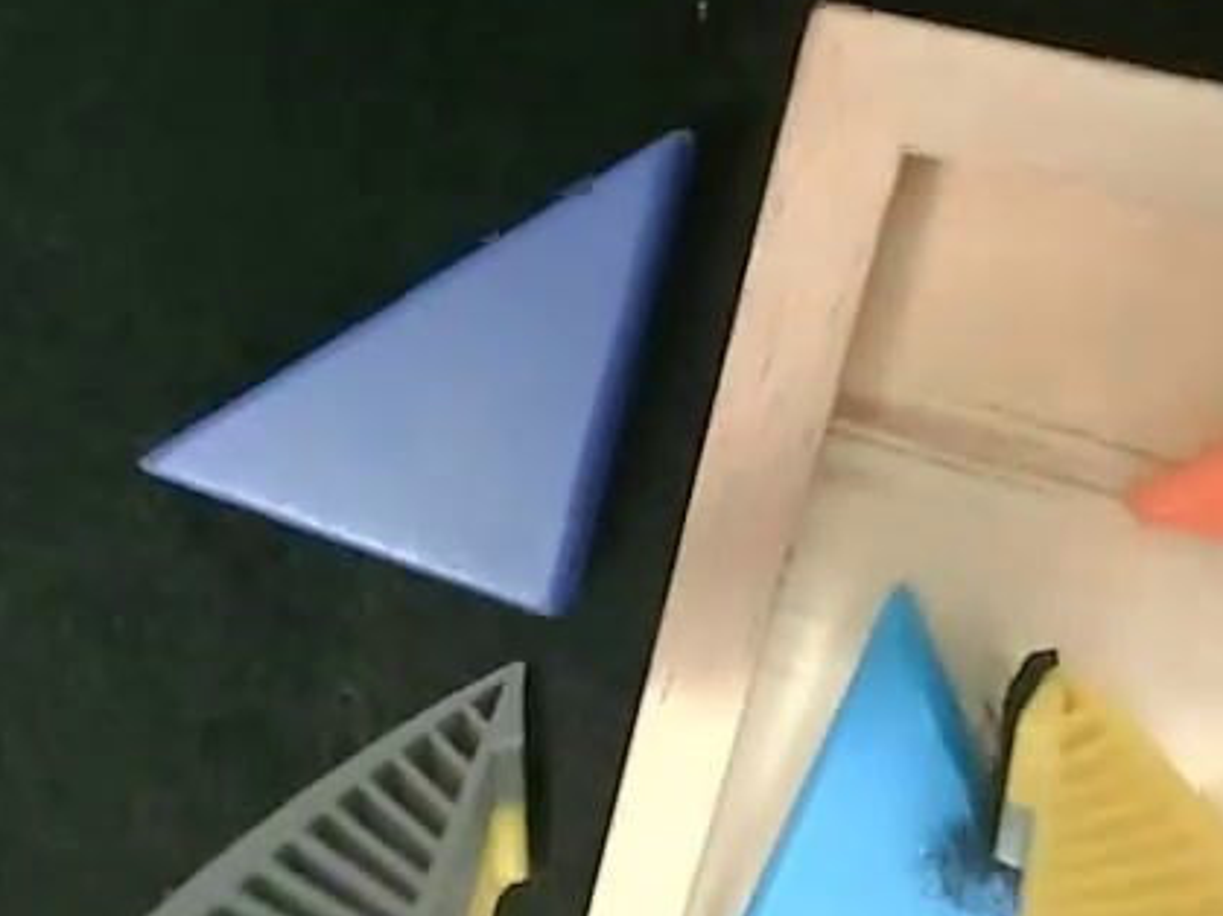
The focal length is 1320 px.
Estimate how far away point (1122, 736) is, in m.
0.111
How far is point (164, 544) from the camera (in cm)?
14.6
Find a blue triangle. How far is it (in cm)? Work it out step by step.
Position in the image: (442, 441)
Edge pixels: (411, 293), (582, 568)
Size in the image = sqrt((582 - 411)**2 + (568 - 293)**2) = 324 px
True size ~ 3.1 cm
Distance from the camera = focal length * true size / size in the image = 1320 * 3.1 / 324 = 12.6 cm
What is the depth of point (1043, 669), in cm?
12.2
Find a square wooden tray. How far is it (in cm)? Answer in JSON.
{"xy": [1043, 272], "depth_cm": 11.4}
